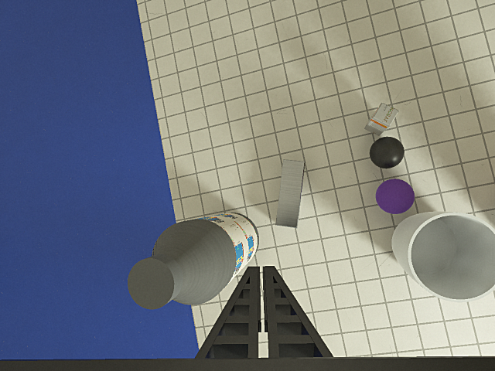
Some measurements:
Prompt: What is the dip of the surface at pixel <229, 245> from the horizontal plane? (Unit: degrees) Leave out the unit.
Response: 89

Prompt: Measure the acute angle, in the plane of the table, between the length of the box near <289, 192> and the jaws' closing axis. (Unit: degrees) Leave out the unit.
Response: 81

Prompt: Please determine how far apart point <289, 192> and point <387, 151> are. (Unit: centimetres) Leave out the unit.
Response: 11.1

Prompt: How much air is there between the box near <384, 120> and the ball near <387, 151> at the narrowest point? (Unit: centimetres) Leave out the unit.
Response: 0.5

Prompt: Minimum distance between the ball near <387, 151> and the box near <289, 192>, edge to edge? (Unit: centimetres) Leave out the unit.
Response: 7.0

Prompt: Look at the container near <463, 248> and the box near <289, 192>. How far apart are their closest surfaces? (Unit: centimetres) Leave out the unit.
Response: 10.1

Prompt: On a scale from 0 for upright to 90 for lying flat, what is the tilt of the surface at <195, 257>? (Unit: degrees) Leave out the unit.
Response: 26

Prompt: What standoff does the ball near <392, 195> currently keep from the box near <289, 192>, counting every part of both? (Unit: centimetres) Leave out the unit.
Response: 7.9

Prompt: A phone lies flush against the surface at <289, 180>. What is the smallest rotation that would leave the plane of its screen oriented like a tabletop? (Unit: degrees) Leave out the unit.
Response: 0

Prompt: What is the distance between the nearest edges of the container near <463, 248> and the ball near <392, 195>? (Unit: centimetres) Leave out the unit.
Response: 0.7

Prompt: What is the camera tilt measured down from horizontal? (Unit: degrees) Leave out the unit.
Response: 79

